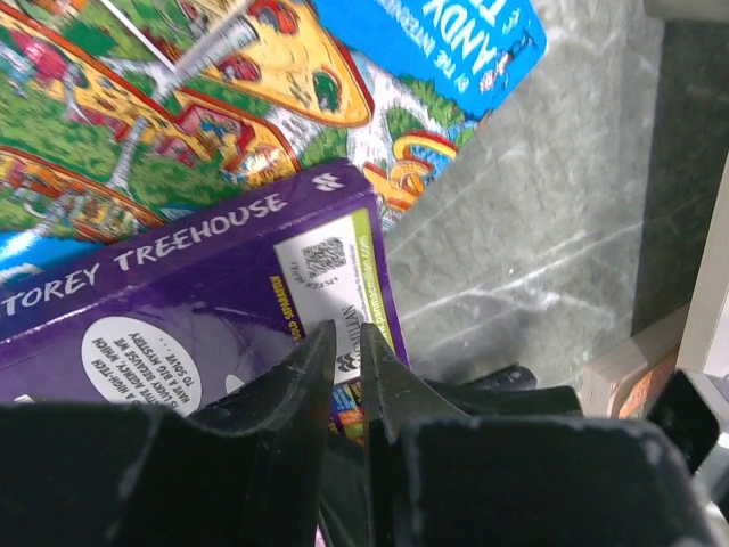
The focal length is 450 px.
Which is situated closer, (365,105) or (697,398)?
(365,105)

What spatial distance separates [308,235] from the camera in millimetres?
125

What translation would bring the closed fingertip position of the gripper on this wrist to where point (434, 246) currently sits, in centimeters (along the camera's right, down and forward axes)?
(4.0, -3.2, 6.1)

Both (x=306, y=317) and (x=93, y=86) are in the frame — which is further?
(x=306, y=317)

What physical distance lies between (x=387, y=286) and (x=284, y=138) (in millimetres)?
56

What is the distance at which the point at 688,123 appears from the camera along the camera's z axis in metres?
0.240

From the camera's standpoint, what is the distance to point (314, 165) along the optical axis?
0.452 feet

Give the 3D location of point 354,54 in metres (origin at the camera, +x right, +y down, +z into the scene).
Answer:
(-0.002, -0.063, 0.125)

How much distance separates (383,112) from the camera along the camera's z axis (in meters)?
0.139

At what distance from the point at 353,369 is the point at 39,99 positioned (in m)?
0.118

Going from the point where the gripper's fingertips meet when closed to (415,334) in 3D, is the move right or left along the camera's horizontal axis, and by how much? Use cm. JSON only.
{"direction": "right", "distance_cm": 3.4}

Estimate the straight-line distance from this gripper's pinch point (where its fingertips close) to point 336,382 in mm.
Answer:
24

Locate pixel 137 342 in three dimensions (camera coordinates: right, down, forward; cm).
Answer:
(-6.4, 1.9, 12.5)

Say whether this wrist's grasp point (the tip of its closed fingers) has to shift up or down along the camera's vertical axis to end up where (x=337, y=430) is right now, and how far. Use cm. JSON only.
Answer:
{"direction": "down", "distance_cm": 4.0}

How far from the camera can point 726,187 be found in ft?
0.625

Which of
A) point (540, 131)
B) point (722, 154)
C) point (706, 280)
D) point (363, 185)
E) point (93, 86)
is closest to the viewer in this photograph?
point (93, 86)

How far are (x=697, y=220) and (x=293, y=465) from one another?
1.088ft

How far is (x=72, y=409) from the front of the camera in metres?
0.035

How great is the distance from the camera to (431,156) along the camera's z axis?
0.156 metres

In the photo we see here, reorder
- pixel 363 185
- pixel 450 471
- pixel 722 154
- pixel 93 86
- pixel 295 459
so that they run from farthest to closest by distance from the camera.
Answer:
pixel 722 154 > pixel 363 185 > pixel 93 86 > pixel 295 459 > pixel 450 471

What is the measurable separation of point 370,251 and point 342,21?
64mm

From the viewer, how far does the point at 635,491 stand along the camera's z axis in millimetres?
31

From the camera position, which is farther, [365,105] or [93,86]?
[365,105]

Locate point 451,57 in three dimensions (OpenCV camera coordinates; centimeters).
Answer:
(2.8, -6.8, 13.8)

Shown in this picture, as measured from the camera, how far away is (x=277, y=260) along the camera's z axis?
12.6cm

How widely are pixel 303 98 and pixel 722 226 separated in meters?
0.198

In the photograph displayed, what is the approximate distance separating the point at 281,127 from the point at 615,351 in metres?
0.321
